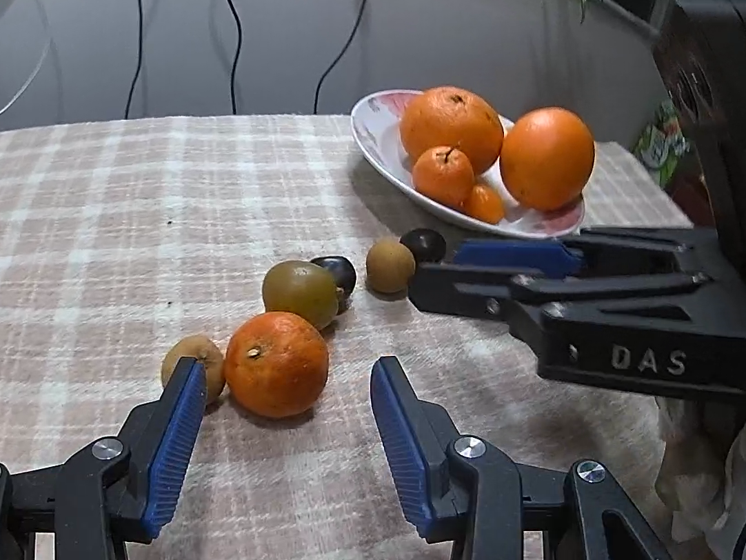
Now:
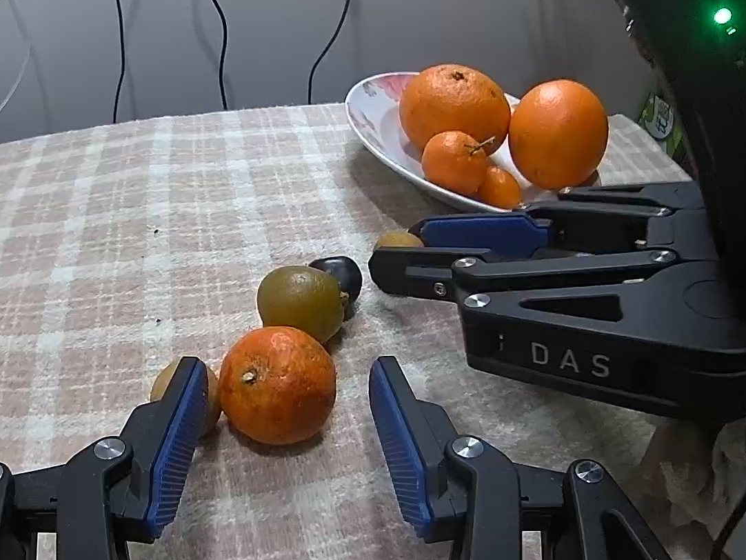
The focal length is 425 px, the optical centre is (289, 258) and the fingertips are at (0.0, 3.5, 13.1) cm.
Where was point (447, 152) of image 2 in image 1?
[438, 168]
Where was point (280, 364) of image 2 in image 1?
[282, 343]
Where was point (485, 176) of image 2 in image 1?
[470, 191]
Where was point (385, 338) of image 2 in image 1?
[374, 332]
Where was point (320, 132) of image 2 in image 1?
[325, 142]
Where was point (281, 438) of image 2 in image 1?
[277, 410]
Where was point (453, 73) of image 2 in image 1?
[452, 96]
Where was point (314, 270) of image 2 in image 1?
[314, 265]
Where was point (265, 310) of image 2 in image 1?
[268, 298]
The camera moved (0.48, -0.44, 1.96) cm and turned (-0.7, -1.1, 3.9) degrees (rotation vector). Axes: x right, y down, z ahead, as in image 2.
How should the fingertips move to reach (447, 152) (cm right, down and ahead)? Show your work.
Same point in image 1: (438, 168)
Lens distortion: small
Without the rotation = (438, 168) rotated by (0.7, 1.1, -3.9) degrees = (441, 152)
Disparity in x = 441 − 447 = -6 px, too small to triangulate
Estimated depth ≈ 21.2 cm
Right of the camera ≈ 8.4 cm
Down from the camera ≈ -5.7 cm
From the fingertips = (right, down, depth) − fingertips = (8.4, -5.7, 21.2) − (0.0, 3.5, 13.1) = (8.4, -9.2, 8.1) cm
Would the fingertips close on that exact spot? no
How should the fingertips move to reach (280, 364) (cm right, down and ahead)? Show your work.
Same point in image 1: (282, 343)
Lens distortion: small
Without the rotation = (282, 343) rotated by (0.7, 1.1, -3.9) degrees = (296, 338)
Disparity in y = 338 − 364 = -26 px
Pixels from centre = 338 − 258 = 80 px
Depth = (focal length × move down − pixels from centre × move ahead) ÷ disparity = (425 × (-0.44) − 80 × 1.96) ÷ (-26) = (-187 − 156.8) ÷ (-26) = -343.8 ÷ (-26) = 13.2 cm
Right of the camera = (x − centre x) × depth ÷ focal length = (280 − 289) × 13.2 ÷ 425 = -0.3 cm
Down from the camera = (y − centre y) × depth ÷ focal length = (364 − 258) × 13.2 ÷ 425 = 3.3 cm
From the fingertips = (right, down, depth) − fingertips = (-0.3, 3.3, 13.2) − (0.0, 3.5, 13.1) = (-0.3, -0.2, 0.1) cm
Would the fingertips close on that exact spot? yes
